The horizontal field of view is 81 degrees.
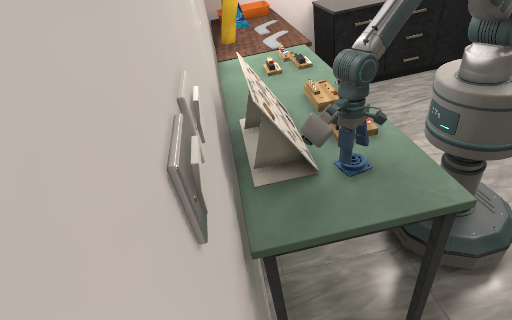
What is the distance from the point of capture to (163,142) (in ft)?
0.721

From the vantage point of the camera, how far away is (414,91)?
2.754m

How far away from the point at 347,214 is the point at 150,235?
0.651 m

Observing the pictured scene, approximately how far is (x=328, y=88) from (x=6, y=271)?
1243 mm

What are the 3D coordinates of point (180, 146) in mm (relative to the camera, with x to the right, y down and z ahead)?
(-58, -10, 233)

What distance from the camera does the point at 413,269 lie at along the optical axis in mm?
1409

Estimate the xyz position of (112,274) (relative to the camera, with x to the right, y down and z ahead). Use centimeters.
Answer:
(-5.2, 4.1, 10.8)

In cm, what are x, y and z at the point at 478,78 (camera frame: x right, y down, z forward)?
(75.0, -27.5, 101.2)

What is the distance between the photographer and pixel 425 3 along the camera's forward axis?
8.581 ft

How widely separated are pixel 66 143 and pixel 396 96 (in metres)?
3.011

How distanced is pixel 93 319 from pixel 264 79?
58.47 inches

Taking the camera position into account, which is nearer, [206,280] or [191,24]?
[206,280]

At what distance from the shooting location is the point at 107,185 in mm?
119

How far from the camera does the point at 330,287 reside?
4.604ft

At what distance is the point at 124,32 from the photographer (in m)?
0.186

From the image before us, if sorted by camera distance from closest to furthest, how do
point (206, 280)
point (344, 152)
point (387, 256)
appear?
point (206, 280)
point (344, 152)
point (387, 256)

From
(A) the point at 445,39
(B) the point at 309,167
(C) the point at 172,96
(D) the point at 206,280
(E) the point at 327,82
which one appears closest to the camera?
(D) the point at 206,280

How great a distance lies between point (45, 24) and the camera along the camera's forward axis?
101 millimetres

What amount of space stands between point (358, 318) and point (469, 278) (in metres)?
0.537

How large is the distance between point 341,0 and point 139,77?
3.129m

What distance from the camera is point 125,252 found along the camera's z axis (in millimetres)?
122

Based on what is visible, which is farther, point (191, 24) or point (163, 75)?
point (191, 24)

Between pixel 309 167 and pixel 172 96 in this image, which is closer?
pixel 172 96
